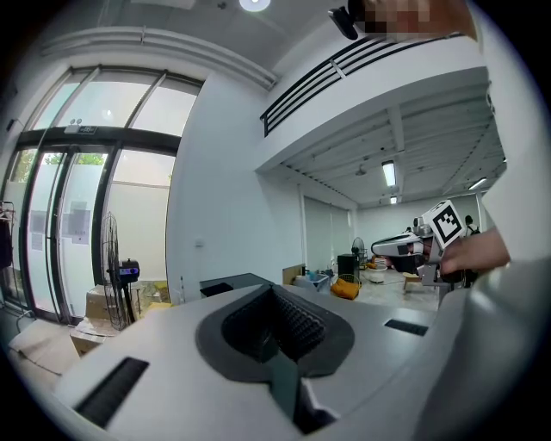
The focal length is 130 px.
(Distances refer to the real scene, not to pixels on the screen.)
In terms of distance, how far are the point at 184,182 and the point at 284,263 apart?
1870 millimetres

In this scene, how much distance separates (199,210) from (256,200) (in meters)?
0.822

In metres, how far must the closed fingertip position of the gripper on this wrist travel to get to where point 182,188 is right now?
1.593

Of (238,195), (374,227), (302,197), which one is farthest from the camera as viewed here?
(374,227)

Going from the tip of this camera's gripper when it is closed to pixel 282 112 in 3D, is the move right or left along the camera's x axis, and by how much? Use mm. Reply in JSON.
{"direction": "right", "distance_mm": 134}

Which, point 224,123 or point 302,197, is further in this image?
point 302,197

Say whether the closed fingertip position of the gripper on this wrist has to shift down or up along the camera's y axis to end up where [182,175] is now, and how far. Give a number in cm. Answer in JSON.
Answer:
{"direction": "up", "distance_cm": 58.1}

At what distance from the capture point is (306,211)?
2993mm

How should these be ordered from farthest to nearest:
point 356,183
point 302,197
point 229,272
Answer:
point 356,183, point 302,197, point 229,272

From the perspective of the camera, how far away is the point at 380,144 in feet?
4.730

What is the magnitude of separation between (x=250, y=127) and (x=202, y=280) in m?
2.412

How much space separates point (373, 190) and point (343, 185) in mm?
1185

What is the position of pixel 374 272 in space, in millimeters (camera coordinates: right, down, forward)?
(3172, 1602, 3334)

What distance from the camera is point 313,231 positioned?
10.255 ft

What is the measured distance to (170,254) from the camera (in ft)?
3.663

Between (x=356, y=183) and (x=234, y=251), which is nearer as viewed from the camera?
(x=234, y=251)

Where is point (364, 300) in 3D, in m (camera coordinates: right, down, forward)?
(1.949, 1.690, 2.214)

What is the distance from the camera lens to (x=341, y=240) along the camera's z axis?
13.973 ft

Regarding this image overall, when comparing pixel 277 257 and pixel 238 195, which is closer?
pixel 238 195

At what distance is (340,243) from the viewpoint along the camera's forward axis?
418.5 cm

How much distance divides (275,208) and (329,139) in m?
1.323

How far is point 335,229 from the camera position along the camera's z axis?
156.42 inches

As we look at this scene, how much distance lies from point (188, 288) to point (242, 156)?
73.46 inches

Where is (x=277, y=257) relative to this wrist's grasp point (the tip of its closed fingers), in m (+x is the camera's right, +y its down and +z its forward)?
(0.053, 0.532, 1.940)

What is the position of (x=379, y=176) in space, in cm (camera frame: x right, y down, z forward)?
(242.4, -105.0, 242.8)

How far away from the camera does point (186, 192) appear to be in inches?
50.35

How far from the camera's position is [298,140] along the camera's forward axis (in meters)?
1.325
